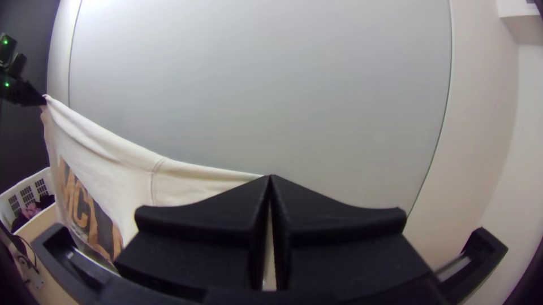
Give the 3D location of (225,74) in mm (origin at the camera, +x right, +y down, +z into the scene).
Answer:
(-140, -167, 559)

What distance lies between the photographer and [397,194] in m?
0.62

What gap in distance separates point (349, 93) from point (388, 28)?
0.26 meters

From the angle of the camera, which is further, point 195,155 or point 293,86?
point 195,155

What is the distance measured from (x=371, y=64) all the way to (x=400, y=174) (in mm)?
417

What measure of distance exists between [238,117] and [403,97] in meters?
0.54

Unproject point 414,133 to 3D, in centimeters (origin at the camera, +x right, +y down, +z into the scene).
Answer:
(50.8, 1.4, 55.6)

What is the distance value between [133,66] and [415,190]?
4.017ft

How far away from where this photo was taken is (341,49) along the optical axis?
50.7 centimetres

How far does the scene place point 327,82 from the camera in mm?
541

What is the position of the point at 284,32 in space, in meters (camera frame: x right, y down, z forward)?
(0.035, -0.281, 0.512)

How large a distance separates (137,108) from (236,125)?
1.342ft

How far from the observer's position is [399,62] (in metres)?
0.49

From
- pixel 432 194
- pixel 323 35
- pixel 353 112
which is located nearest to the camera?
pixel 323 35

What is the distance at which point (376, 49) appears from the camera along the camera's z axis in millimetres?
493

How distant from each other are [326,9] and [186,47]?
45.1cm

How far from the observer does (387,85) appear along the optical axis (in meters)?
0.52

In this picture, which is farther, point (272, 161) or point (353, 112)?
point (272, 161)

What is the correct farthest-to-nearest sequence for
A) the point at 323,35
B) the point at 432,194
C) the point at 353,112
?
the point at 432,194 → the point at 353,112 → the point at 323,35

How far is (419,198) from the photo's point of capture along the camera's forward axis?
2.046 feet

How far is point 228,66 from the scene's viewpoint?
55.2cm

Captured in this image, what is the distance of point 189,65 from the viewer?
1.834 feet

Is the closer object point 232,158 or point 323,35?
point 323,35
